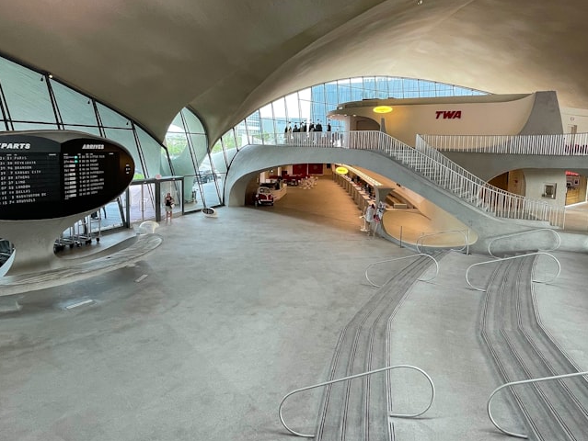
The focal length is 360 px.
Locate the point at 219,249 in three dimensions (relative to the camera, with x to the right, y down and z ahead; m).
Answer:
(-2.34, 0.87, 12.22)

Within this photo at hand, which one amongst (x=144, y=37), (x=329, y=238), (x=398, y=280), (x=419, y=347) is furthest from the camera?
(x=329, y=238)

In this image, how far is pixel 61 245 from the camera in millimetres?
13176

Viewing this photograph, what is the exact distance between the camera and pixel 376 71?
31424 millimetres

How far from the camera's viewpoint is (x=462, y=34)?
66.1 ft

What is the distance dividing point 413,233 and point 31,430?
46.1ft

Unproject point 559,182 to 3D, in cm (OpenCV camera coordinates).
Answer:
(1207, -176, 1552)

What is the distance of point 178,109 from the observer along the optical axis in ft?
54.5

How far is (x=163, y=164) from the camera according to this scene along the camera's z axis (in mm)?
19002

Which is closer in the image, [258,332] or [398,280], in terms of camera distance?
[258,332]

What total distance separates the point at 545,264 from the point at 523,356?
17.1ft

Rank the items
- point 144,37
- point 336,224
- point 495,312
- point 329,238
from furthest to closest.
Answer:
point 336,224 > point 329,238 > point 144,37 > point 495,312

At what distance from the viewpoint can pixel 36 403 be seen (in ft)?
16.2

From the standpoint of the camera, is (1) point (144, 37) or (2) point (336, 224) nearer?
(1) point (144, 37)

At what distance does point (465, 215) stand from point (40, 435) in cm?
1148

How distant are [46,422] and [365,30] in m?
16.8

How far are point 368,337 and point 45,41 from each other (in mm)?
12949

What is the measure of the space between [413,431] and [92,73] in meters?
15.0

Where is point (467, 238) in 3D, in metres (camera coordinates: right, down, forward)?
(6.18, 0.59, 12.50)

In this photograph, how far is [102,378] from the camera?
5.41 meters

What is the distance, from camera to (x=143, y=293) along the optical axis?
8.59m

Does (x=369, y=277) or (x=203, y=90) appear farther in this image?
(x=203, y=90)

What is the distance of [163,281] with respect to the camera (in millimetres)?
9326
